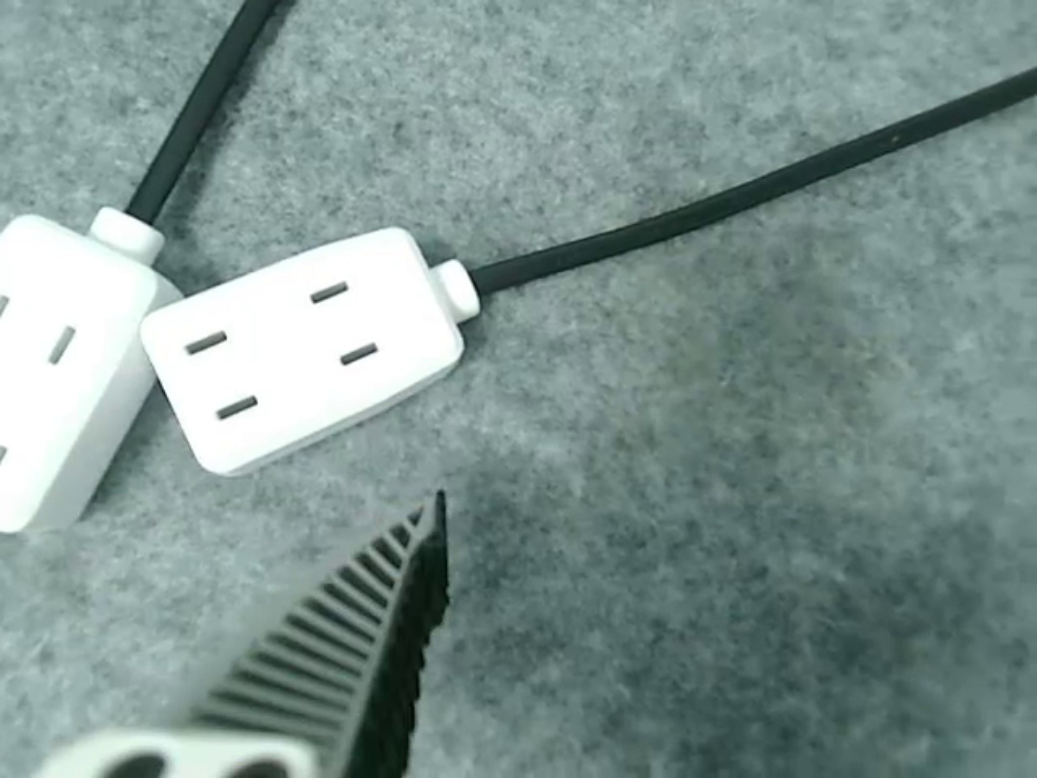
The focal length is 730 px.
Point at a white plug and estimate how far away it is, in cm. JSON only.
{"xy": [279, 357], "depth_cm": 12.3}
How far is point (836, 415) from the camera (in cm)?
15.6
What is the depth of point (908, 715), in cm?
15.1
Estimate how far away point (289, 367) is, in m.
0.124
